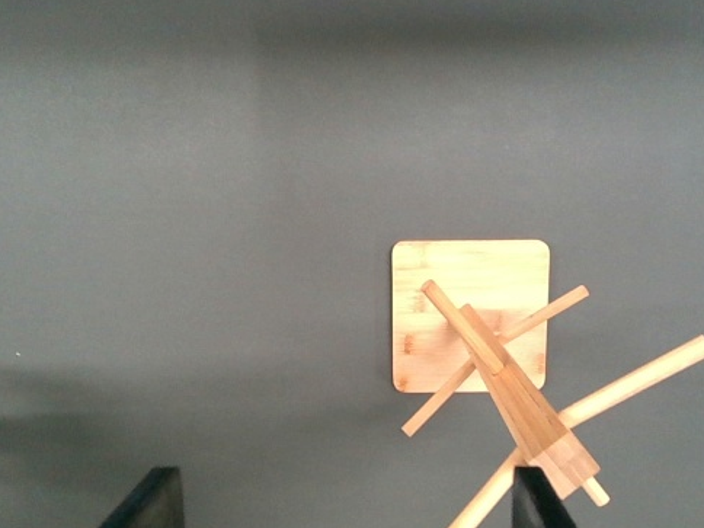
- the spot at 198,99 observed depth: 584 mm
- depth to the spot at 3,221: 607 mm
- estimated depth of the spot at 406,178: 581 mm
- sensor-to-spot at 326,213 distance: 588 mm
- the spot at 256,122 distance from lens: 583 mm
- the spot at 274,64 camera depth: 577 mm
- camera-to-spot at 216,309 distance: 604 mm
